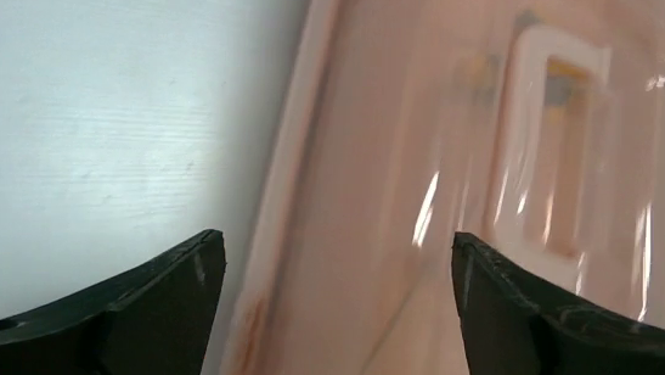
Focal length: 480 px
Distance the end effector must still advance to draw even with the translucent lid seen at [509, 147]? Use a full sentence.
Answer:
The approach depth from the fingertips to the translucent lid seen at [509, 147] is about 2.2 in.
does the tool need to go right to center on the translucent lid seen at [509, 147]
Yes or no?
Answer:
Yes.
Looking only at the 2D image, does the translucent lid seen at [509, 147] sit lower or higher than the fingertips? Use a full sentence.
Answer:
In the 2D image, the translucent lid seen at [509, 147] appears higher than the fingertips.
